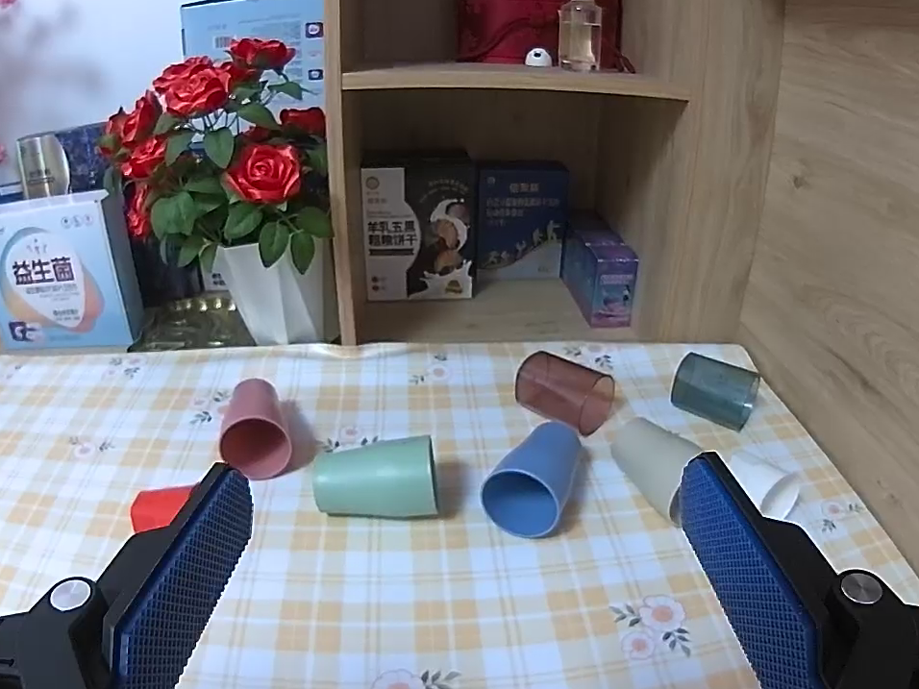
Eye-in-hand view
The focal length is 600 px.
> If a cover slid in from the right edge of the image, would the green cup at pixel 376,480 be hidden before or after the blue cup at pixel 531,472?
after
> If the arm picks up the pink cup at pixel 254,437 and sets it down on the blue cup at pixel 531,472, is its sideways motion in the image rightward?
yes
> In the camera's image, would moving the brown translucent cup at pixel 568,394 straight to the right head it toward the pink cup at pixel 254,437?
no
